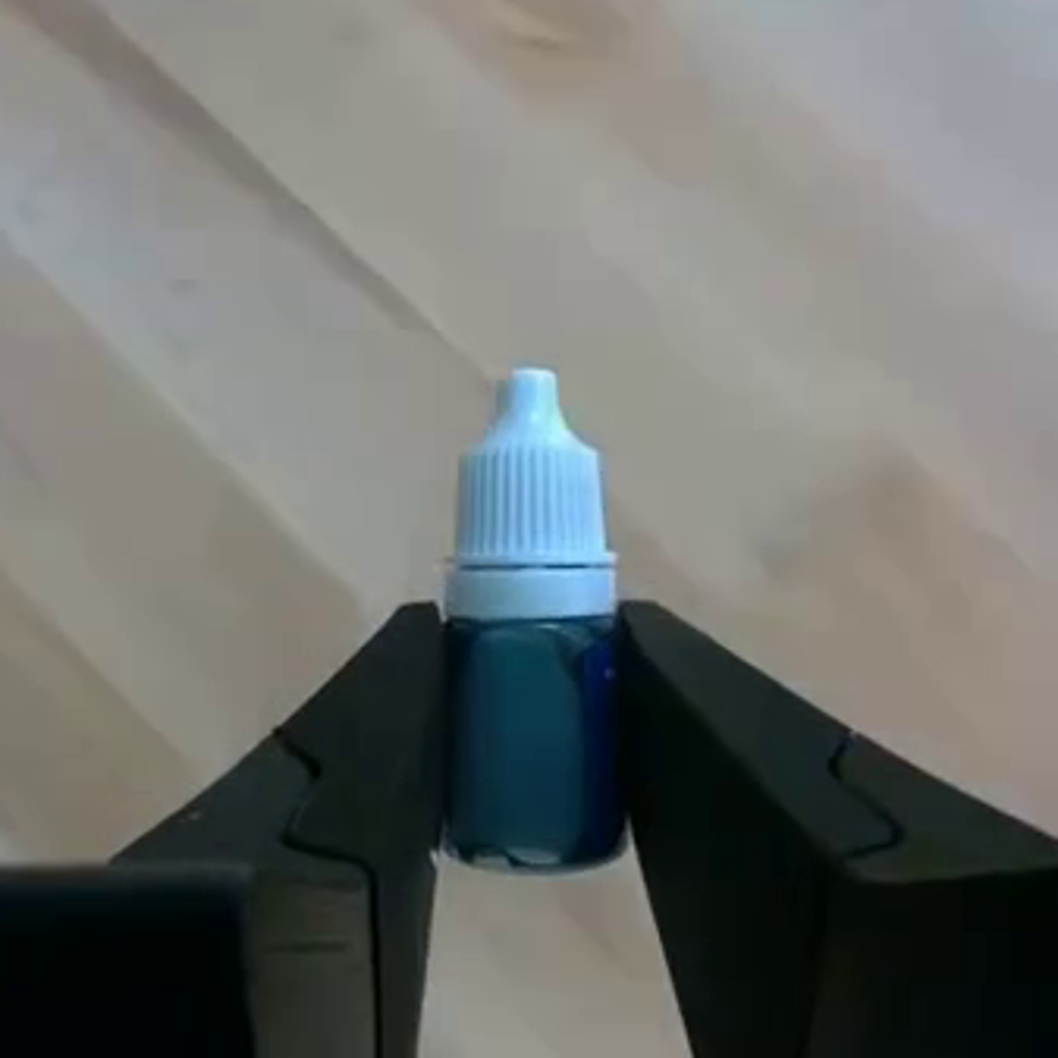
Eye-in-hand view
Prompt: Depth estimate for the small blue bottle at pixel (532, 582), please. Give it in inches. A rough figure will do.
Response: 4

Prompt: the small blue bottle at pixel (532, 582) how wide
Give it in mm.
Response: 16

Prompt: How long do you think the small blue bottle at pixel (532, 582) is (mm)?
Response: 49

